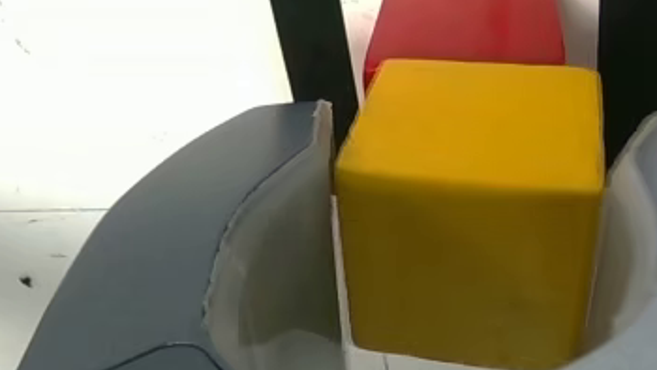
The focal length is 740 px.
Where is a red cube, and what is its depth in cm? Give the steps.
Position in the image: (488, 25)
Endpoints: (370, 39), (558, 14)
Apparent span = √((558 - 370)² + (39 - 14)²) = 190 px
Physical span ≈ 4.1 cm
Distance from the camera = focal length · physical span / apparent span = 740 · 4.1 / 190 = 16.0 cm
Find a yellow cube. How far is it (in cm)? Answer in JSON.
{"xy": [472, 162], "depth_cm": 11.0}
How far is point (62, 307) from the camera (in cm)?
8.2
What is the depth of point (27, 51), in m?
0.21
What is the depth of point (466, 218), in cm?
10.9
